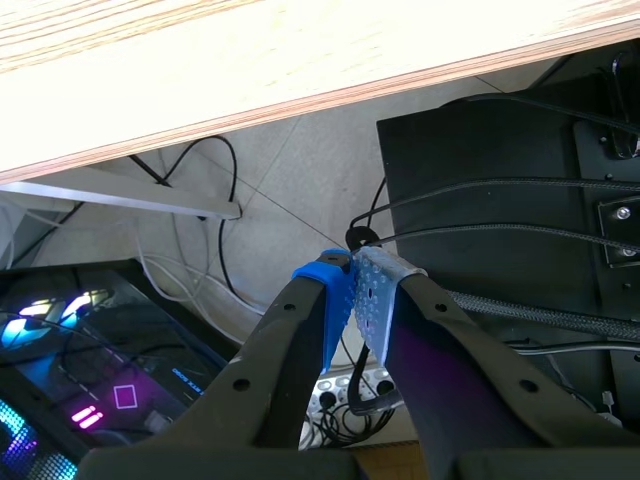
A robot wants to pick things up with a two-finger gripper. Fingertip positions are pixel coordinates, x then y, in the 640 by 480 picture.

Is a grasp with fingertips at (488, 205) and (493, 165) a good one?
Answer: Yes

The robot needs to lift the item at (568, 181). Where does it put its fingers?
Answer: [[479, 167], [480, 202]]

